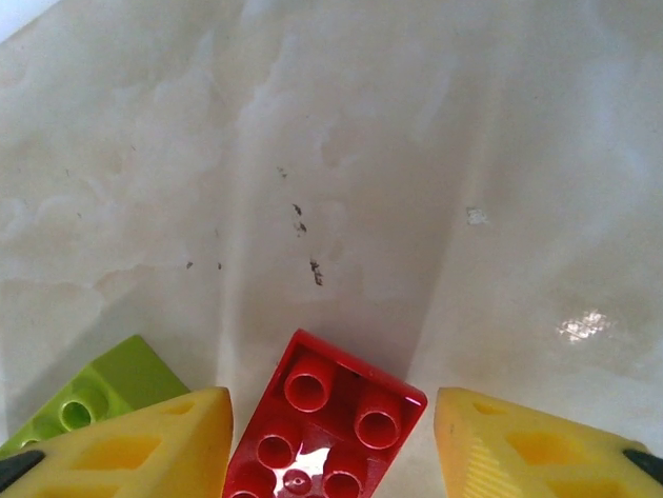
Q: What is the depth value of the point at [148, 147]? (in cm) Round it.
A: I'd estimate 10cm.
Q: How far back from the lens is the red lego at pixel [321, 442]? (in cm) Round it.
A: Maybe 9cm.
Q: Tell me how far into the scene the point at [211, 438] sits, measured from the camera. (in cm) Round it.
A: The depth is 8cm.
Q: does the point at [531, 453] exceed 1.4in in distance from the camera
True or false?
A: True
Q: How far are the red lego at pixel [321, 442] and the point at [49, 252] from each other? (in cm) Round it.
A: Roughly 9cm.
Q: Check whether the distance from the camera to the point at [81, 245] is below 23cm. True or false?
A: True
